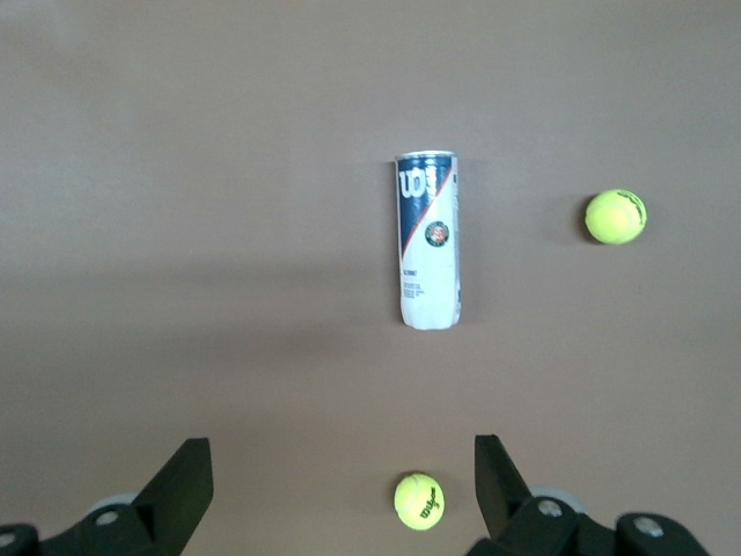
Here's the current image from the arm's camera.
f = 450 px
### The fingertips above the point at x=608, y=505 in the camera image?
Yes.

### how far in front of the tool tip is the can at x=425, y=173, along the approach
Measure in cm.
Approximately 35.8cm.

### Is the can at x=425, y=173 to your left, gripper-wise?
No.

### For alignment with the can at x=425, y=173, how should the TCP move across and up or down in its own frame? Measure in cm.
7.3cm right, 13.9cm up.

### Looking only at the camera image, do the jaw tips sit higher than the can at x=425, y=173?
No.

